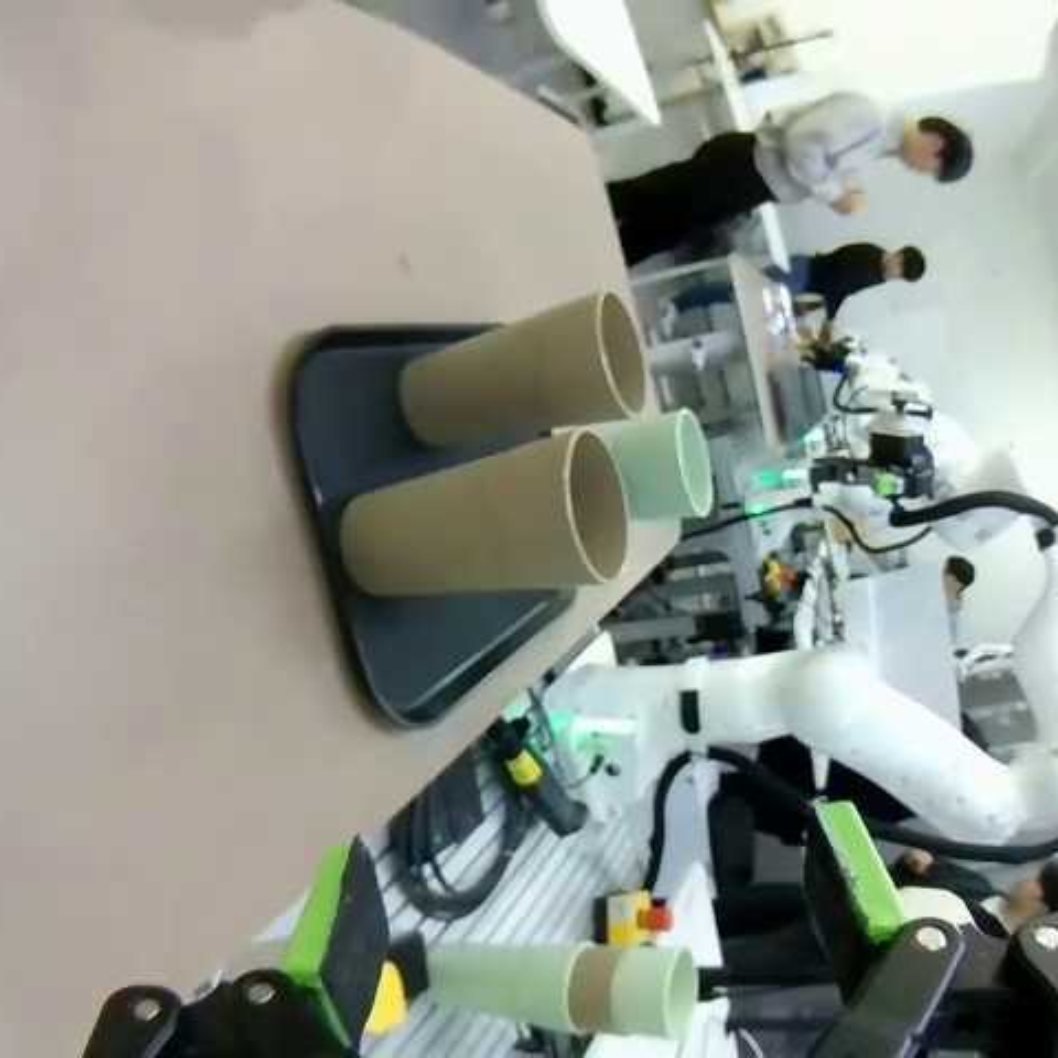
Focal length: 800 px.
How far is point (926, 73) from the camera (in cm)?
317.4
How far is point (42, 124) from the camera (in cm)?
29.7
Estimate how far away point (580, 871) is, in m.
1.01
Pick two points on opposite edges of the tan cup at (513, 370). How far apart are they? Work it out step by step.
Real span ≈ 16.9 cm
Edges: (400, 389), (642, 350)
Span in pixels = √((642 − 400)² + (389 − 350)²) = 245 px
